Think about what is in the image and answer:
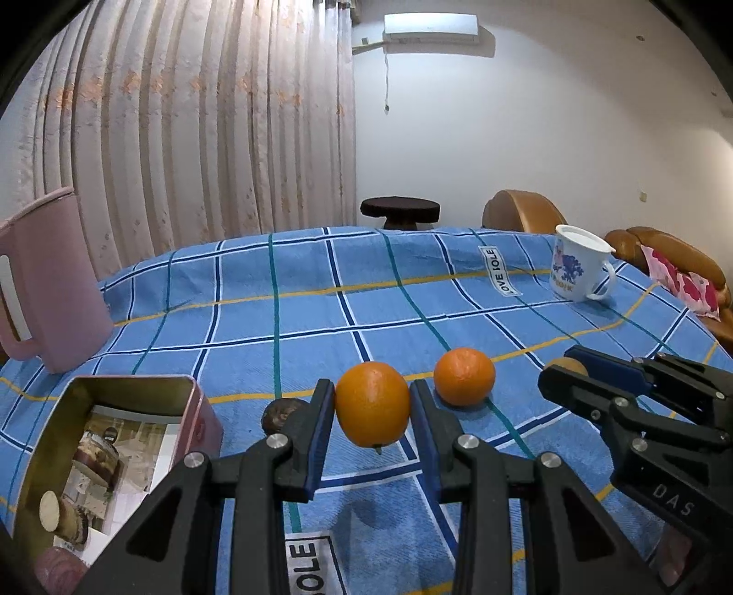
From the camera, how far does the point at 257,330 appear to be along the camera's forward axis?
0.917ft

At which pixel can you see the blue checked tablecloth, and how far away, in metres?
(283, 321), 0.294 metres

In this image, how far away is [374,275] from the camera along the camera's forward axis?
1.174 ft

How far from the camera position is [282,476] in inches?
2.64

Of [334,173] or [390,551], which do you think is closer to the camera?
[390,551]

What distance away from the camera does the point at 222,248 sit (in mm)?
345

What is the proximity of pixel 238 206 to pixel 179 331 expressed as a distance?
3.747 feet

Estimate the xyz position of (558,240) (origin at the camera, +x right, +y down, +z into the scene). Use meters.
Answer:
(0.282, -0.112, 0.341)

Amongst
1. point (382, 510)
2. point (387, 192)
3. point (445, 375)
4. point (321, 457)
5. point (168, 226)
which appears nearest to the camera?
point (321, 457)

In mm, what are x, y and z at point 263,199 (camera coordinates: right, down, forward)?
(-566, -620, 1342)

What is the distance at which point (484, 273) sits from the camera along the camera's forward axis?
378mm

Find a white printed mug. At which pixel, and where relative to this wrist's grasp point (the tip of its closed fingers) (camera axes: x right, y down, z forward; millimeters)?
(579, 265), offset (301, -106, 185)

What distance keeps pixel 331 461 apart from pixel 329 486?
0.019 metres

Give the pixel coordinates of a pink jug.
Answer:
(51, 283)

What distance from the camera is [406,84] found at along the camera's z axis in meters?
1.840

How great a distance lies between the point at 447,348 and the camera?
256mm

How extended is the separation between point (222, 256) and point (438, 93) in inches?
98.39

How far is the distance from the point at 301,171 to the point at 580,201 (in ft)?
7.966

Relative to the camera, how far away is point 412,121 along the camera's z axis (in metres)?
2.034

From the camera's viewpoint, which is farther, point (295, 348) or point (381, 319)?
point (381, 319)

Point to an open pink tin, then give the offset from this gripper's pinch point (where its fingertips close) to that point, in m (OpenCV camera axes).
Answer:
[133,378], offset (-0.170, 0.011, 0.016)
